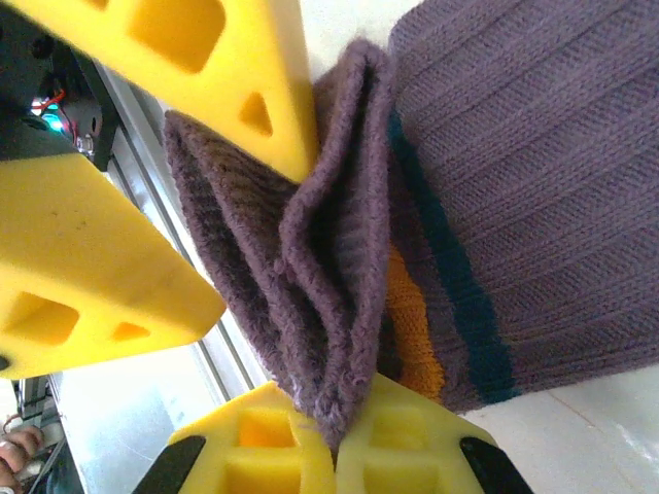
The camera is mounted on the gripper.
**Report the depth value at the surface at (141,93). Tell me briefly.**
The surface at (141,93) sits about 0.229 metres away.

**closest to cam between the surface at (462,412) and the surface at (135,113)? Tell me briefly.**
Pretty sure it's the surface at (462,412).

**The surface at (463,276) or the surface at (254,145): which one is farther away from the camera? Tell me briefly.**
The surface at (463,276) is further away.

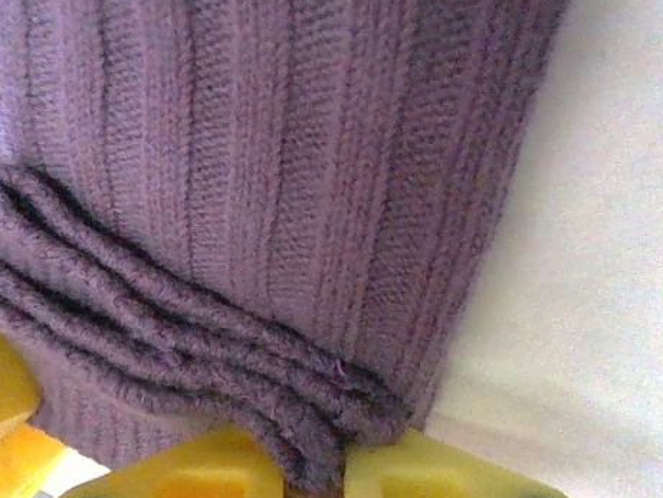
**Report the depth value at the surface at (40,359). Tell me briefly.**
The surface at (40,359) sits about 0.090 metres away.

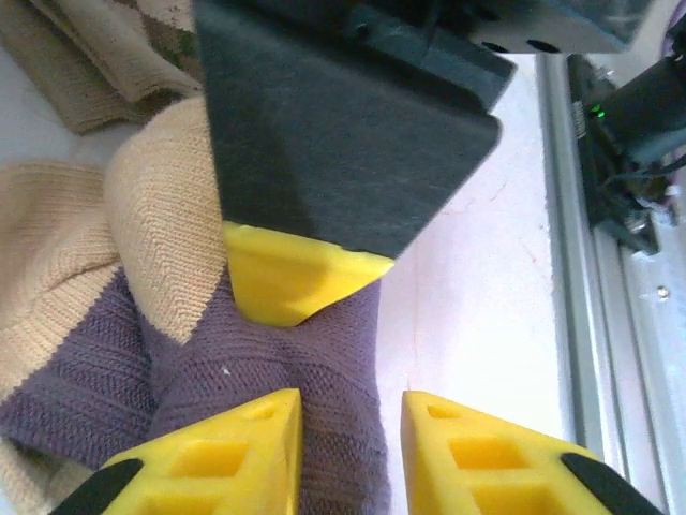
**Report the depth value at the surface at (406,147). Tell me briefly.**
The surface at (406,147) sits about 0.065 metres away.

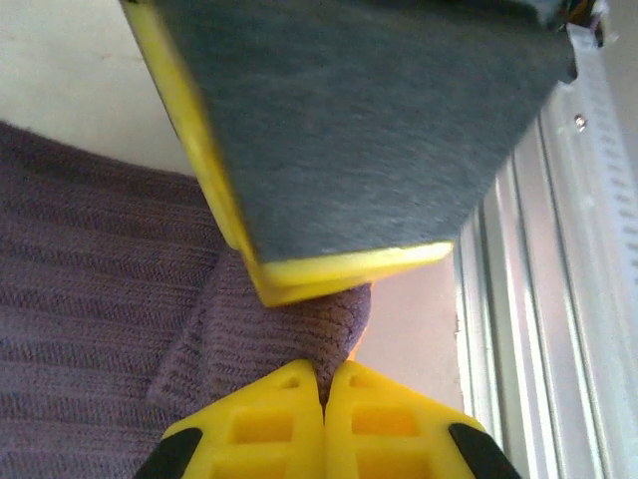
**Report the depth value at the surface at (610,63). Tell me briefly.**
The surface at (610,63) sits about 0.306 metres away.

